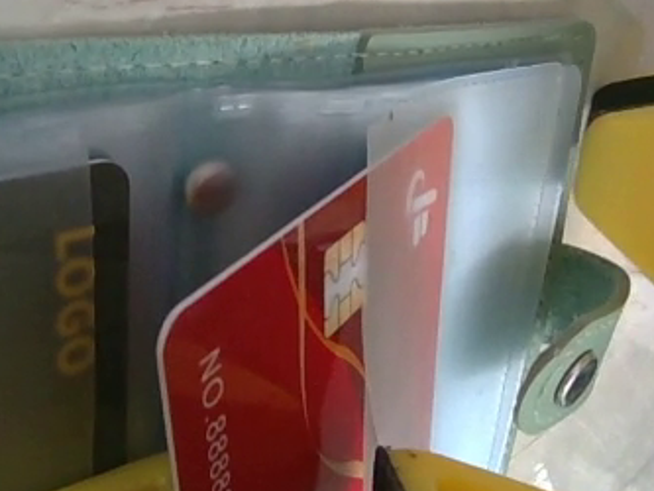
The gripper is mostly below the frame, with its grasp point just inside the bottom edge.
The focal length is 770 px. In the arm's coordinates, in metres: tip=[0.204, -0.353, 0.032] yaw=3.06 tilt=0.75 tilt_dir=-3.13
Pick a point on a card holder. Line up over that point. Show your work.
Card holder: pixel (167, 61)
Where the gripper would land: (299, 488)
Error right in the picture ≈ -0.005 m
Error up in the picture ≈ 0.050 m
Picture right, in the arm's axes = (cos(yaw), sin(yaw)) = (cos(3.06), sin(3.06)) = (-0.997, 0.082)
Picture up, in the arm's axes = (-sin(yaw), cos(yaw)) = (-0.082, -0.997)
Move = error right × picture right + error up × picture up = -0.005 × (-0.997, 0.082) + 0.050 × (-0.082, -0.997) = (0.001, -0.050) m
New position = tip + move = (0.204, -0.353) + (0.001, -0.050) = (0.205, -0.403) m
Distance to move = √(0.001² + (-0.050)²) = 0.050 m
Lined up before moving (within 0.02 m)? 0.050 ≥ 0.02, so no
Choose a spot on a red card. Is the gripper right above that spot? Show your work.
Red card: pixel (285, 372)
Where the gripper would land: (299, 488)
Error right in the picture ≈ -0.007 m
Error up in the picture ≈ 0.023 m
Picture right, in the arm's axes = (cos(yaw), sin(yaw)) = (cos(3.06), sin(3.06)) = (-0.997, 0.082)
Picture up, in the arm's axes = (-sin(yaw), cos(yaw)) = (-0.082, -0.997)
Move = error right × picture right + error up × picture up = -0.007 × (-0.997, 0.082) + 0.023 × (-0.082, -0.997) = (0.005, -0.024) m
New position = tip + move = (0.204, -0.353) + (0.005, -0.024) = (0.209, -0.377) m
Distance to move = √(0.005² + (-0.024)²) = 0.025 m
Lined up (within 0.02 m)? 0.025 ≥ 0.02, so no
